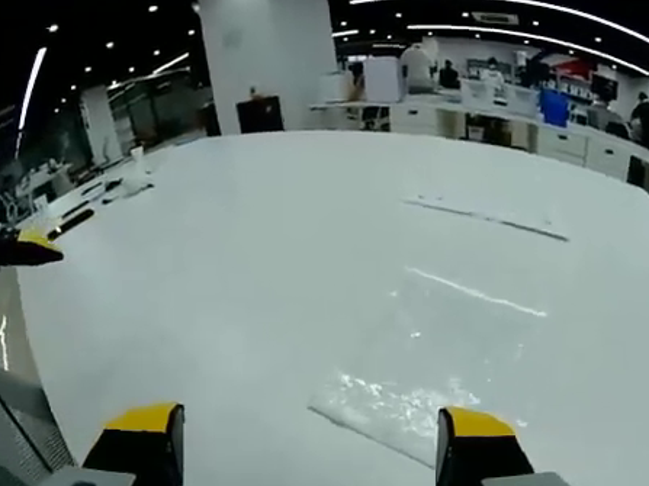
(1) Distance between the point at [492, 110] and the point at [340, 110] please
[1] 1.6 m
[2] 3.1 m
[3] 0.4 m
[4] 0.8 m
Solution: 1
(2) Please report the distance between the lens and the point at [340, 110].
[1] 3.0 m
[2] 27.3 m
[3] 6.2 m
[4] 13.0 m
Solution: 1
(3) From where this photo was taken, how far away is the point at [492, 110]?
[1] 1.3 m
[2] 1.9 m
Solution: 2
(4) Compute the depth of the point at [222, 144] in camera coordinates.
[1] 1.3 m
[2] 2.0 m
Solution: 1
